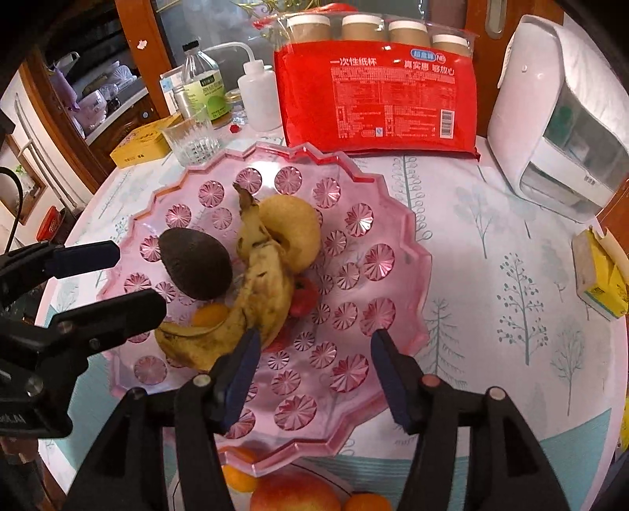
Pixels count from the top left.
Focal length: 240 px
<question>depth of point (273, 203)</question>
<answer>17.7 cm.</answer>
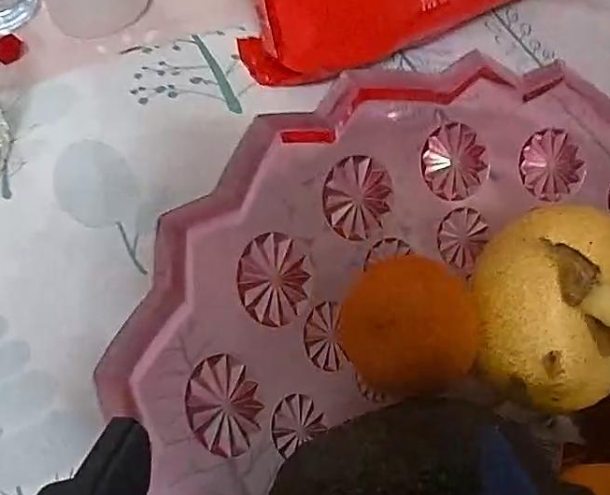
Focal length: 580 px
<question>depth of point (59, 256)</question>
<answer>22.5 cm.</answer>
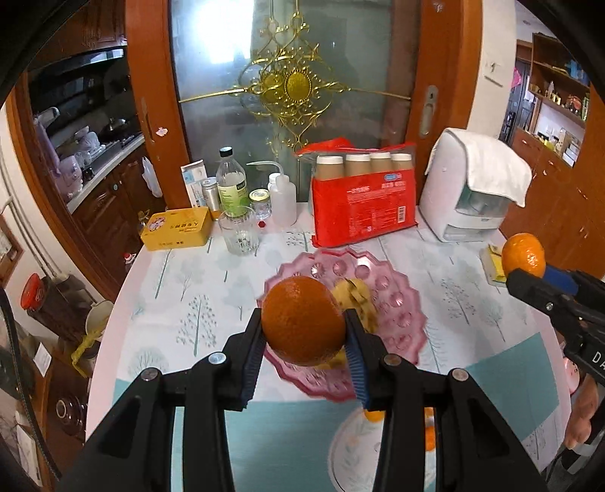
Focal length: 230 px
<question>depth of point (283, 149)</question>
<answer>57.9 cm.</answer>
